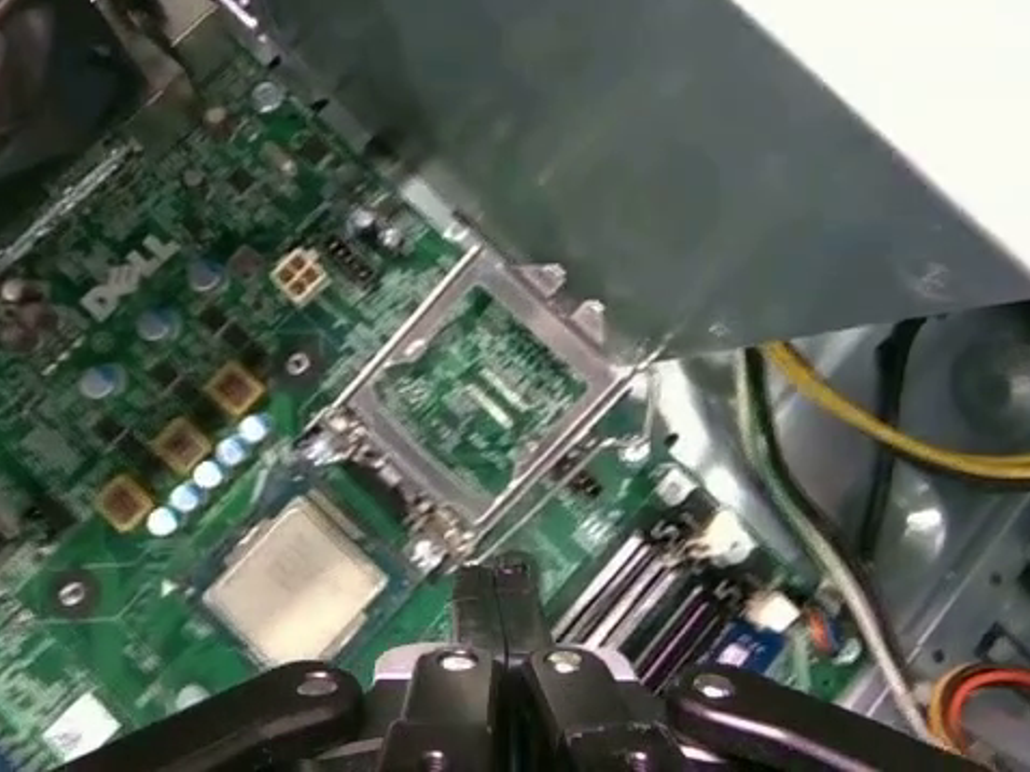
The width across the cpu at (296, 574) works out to 3.6 cm.
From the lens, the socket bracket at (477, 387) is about 21.9 cm away.
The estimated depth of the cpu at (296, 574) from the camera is 20.1 cm.
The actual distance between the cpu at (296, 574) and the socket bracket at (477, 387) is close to 6.3 cm.
